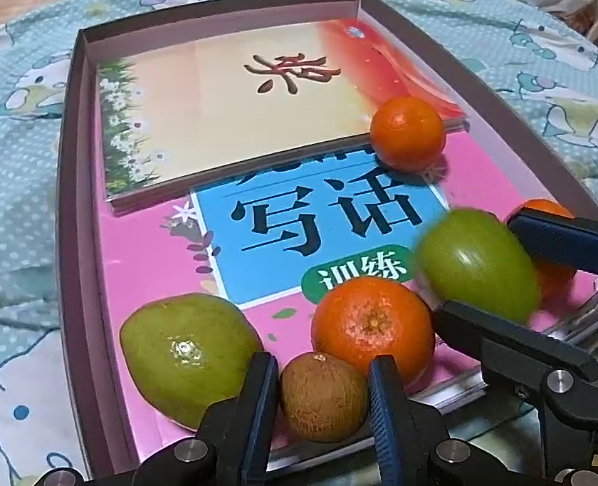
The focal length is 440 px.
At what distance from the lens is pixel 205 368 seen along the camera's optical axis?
4.60 inches

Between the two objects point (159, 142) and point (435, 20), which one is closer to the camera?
point (159, 142)

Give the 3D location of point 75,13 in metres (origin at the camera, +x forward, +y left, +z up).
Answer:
(0.324, 0.207, 0.209)

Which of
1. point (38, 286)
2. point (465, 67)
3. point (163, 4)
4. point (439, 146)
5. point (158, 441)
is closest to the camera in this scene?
point (158, 441)

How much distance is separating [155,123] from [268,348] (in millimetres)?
139

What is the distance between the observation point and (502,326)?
11.3 cm

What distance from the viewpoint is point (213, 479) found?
0.072 metres

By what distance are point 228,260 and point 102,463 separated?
9.7cm

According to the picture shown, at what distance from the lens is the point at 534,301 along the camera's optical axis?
134 mm

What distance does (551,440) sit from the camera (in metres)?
0.083

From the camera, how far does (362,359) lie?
0.419ft

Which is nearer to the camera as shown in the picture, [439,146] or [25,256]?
[25,256]

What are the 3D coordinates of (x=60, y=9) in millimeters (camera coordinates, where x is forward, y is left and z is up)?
(320, 223, 215)

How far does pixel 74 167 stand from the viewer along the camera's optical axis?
0.618ft

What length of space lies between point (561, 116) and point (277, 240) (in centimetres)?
21.5

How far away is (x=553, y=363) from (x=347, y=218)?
0.118 metres

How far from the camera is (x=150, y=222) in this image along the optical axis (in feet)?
0.633

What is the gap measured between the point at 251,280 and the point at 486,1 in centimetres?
43.2

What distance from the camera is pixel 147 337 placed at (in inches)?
4.77

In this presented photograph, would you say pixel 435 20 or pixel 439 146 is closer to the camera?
pixel 439 146

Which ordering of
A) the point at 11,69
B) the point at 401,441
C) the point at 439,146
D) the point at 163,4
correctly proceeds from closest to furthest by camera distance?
the point at 401,441 → the point at 439,146 → the point at 11,69 → the point at 163,4

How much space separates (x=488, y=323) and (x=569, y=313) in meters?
0.081

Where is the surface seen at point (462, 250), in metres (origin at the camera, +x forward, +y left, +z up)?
(0.138, -0.054, -0.002)
